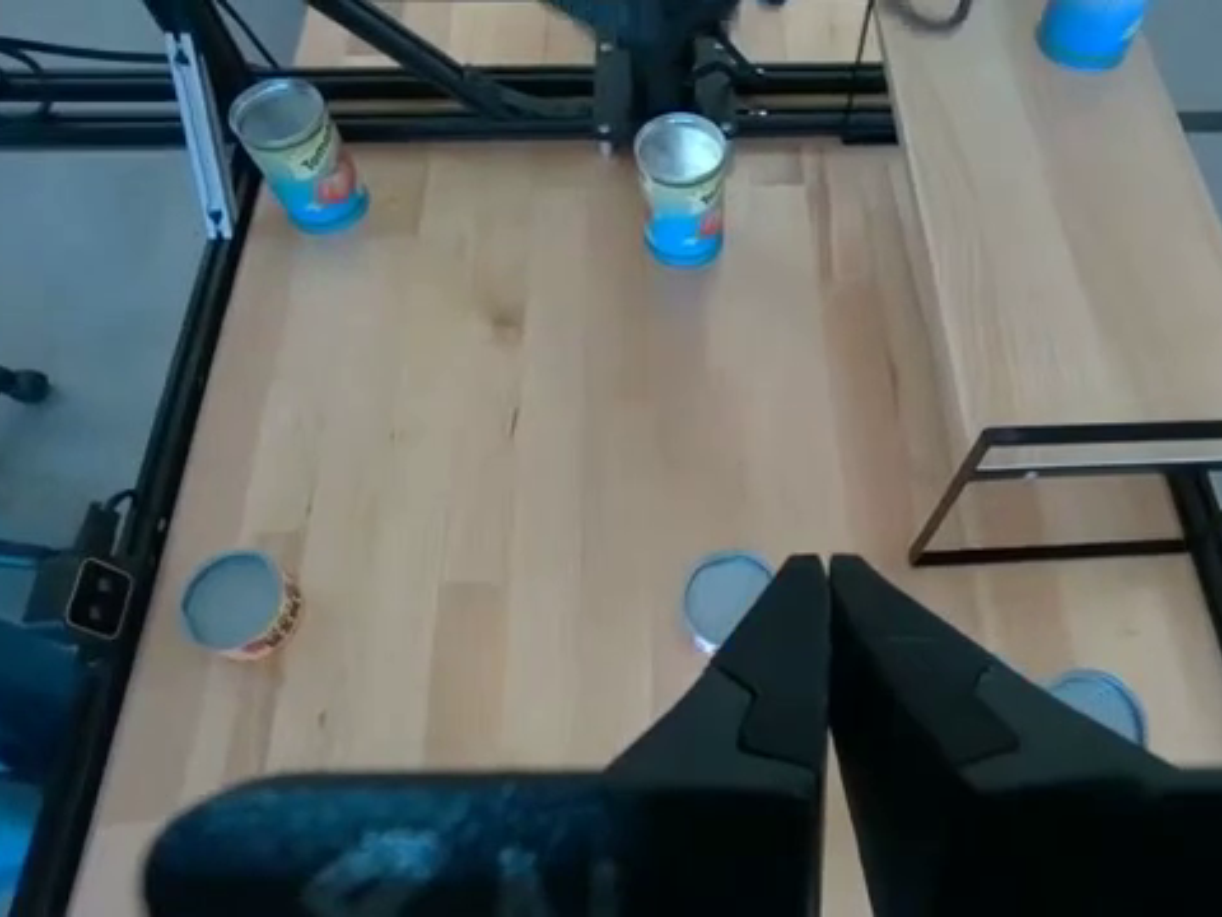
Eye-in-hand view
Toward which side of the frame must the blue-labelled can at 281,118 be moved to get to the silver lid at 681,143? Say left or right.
right
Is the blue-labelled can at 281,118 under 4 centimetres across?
nope
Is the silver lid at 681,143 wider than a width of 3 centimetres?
yep
